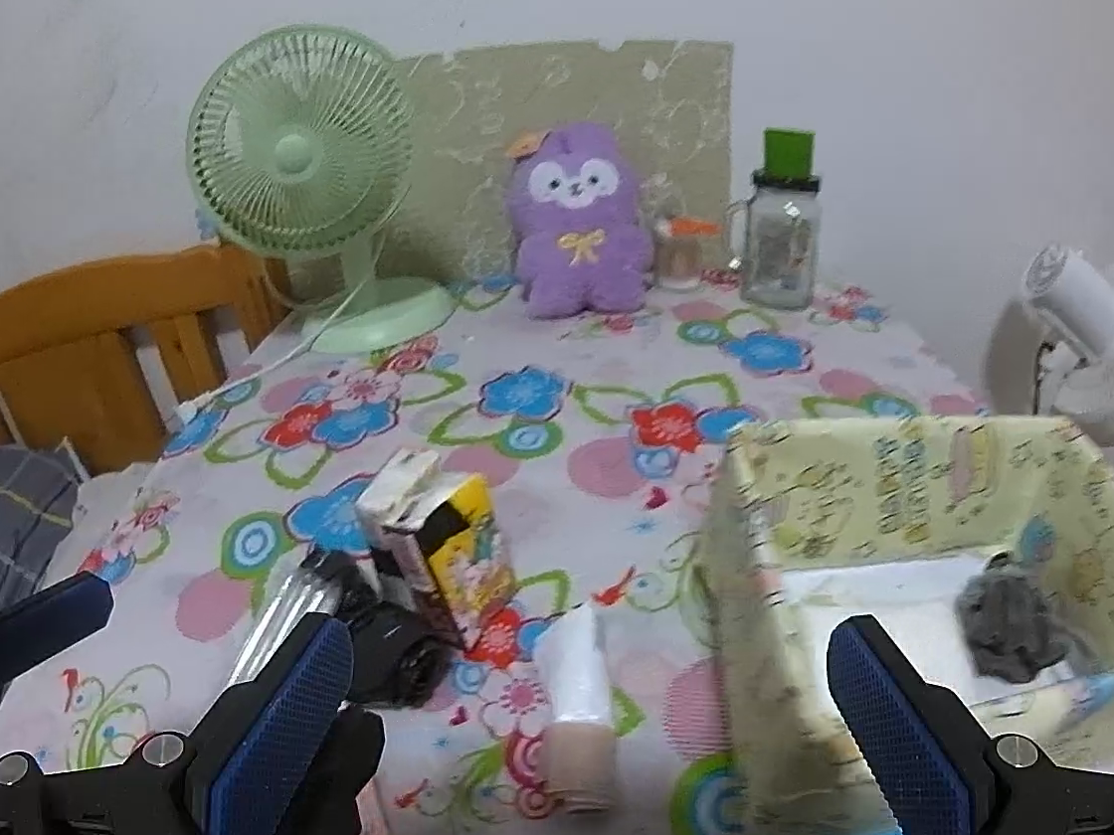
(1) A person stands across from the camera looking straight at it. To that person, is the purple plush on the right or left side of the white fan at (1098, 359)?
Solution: right
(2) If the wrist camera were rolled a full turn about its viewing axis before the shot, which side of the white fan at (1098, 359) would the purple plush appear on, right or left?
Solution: left
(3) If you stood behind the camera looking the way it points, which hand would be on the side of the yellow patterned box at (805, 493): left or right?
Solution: right
